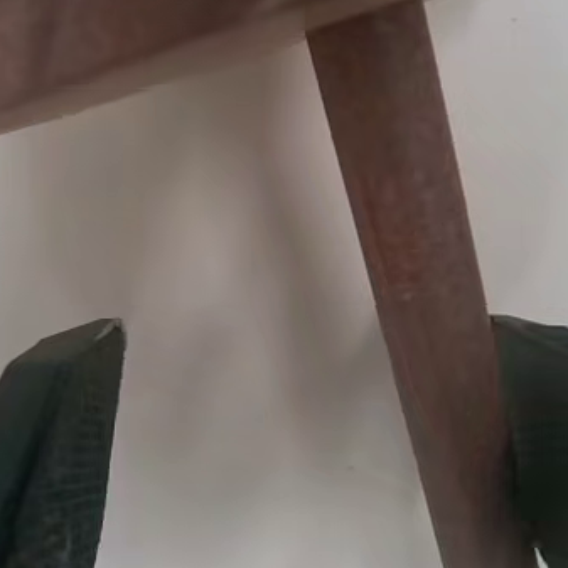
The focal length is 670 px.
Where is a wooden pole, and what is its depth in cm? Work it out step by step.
Pixel: (420, 381)
Edges: (391, 361), (493, 339)
Size in the image = √((493 − 391)² + (361 − 339)²) = 104 px
Physical size ≈ 1.3 cm
Distance = focal length × physical size / size in the image = 670 × 1.3 / 104 = 8.4 cm
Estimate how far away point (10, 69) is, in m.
0.063
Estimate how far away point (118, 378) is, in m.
0.102
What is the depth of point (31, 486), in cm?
6.4
